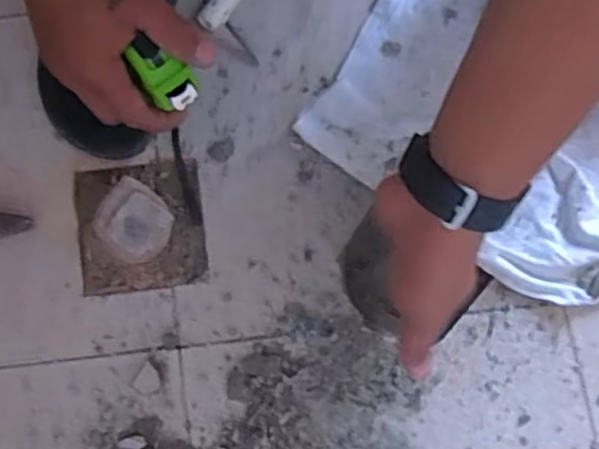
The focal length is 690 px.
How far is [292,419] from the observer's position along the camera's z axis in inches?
20.94

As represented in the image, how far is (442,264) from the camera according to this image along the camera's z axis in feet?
1.390

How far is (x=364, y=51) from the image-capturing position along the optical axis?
1.965 feet

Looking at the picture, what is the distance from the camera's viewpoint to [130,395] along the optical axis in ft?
1.718

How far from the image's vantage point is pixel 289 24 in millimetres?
602

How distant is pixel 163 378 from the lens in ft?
1.735

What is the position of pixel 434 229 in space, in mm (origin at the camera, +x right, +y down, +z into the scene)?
(74, 3, 418)

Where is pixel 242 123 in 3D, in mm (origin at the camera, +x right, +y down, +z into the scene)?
(-50, -85, 576)

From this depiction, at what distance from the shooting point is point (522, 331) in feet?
1.883

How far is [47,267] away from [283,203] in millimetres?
199

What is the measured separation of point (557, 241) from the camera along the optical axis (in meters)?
0.583

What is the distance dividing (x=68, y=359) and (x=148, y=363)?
0.063 m

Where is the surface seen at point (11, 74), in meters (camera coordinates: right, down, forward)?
(-0.246, -0.129, 0.557)

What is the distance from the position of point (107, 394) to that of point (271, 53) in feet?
1.022

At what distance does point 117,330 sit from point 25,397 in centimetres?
8.8

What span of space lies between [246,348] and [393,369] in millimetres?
112

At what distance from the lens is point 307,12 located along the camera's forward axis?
605mm

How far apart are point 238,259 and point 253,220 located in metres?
0.034
